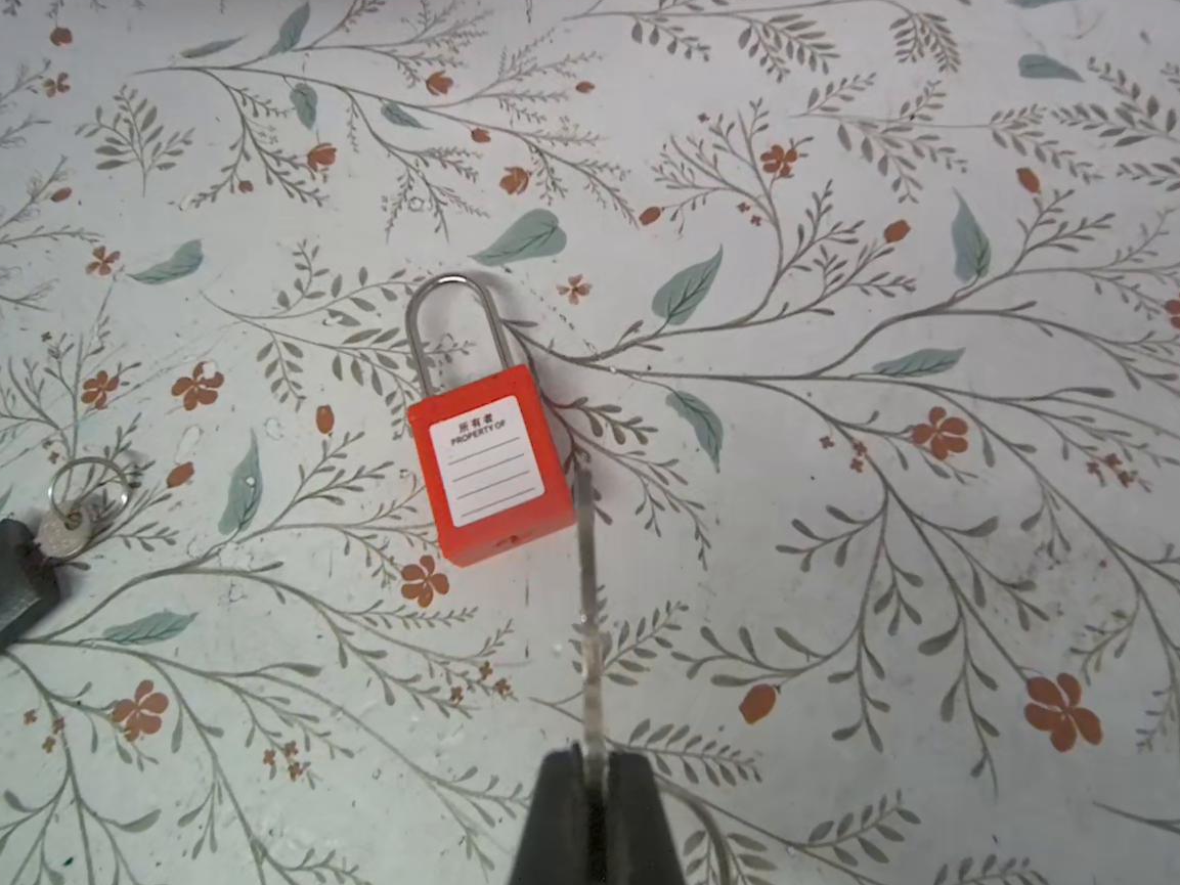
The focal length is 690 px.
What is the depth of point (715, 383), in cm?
22.3
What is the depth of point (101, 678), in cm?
20.5
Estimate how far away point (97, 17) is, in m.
0.30
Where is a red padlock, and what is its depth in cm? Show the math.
Pixel: (499, 498)
Opposite edges: (411, 433), (538, 393)
Apparent span = sqrt((538 - 411)^2 + (433 - 393)^2) = 133 px
Actual span ≈ 3.9 cm
Distance = focal length * actual span / apparent span = 690 * 3.9 / 133 = 20.2 cm
